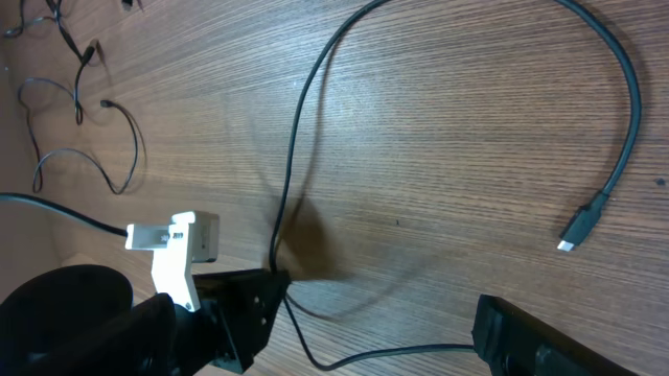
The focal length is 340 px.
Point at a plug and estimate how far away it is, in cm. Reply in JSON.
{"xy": [583, 220], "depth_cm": 19.6}
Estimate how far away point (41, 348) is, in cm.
16.0
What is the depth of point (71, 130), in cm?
56.4
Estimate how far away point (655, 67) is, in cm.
16.9
